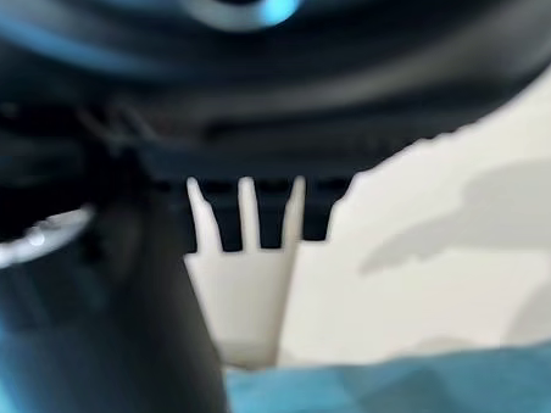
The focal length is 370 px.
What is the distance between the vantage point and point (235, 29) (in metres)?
0.05

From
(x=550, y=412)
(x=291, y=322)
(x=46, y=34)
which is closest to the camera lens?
(x=46, y=34)

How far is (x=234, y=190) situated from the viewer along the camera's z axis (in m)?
0.11

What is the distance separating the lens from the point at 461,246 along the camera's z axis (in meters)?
0.27

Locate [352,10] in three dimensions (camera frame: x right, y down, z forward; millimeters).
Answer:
(9, -23, 47)

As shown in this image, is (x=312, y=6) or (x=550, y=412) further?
(x=550, y=412)

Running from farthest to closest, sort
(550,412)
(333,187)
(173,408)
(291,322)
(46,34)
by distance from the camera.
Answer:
(291,322), (550,412), (333,187), (173,408), (46,34)

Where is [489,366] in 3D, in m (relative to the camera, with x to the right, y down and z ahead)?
(0.107, 0.080, 0.179)

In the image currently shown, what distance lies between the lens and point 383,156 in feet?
0.23

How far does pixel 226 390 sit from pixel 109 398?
30 mm

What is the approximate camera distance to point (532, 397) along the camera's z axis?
0.16 metres

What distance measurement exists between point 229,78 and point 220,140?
1.3 cm

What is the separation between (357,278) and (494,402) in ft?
0.60

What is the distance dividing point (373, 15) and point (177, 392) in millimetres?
68

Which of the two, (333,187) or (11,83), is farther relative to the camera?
(333,187)

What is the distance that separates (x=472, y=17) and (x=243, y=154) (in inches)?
1.44

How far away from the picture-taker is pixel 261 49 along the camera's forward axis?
1.87 inches

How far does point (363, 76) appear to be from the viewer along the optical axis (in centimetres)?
5.2

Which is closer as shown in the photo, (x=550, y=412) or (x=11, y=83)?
(x=11, y=83)

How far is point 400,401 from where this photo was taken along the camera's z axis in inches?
7.05

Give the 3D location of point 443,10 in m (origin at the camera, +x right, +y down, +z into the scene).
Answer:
(0.020, -0.023, 0.047)

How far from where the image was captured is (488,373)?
0.18 m

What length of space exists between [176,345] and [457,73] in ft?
0.21
